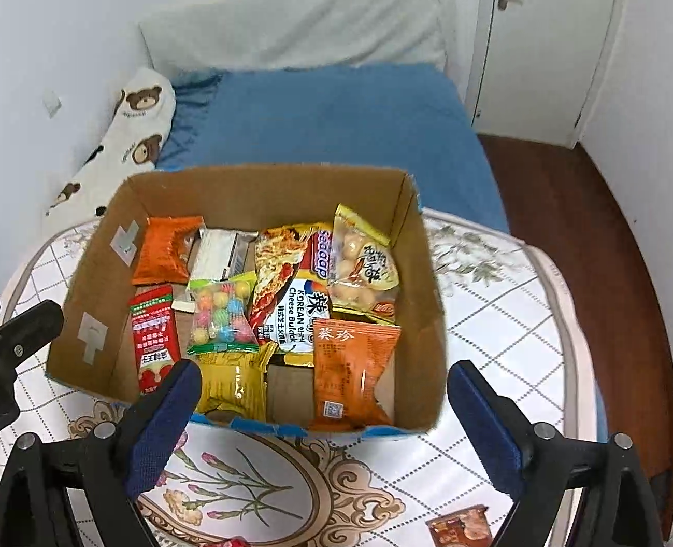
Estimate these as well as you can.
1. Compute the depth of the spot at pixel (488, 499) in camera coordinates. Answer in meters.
0.237
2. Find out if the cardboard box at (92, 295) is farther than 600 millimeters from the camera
no
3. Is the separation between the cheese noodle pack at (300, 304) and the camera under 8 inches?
no
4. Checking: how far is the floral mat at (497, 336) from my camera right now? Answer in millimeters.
319
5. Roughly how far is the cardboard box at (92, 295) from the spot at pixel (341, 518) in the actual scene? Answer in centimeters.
33.5
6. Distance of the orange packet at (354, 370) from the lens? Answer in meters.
0.264
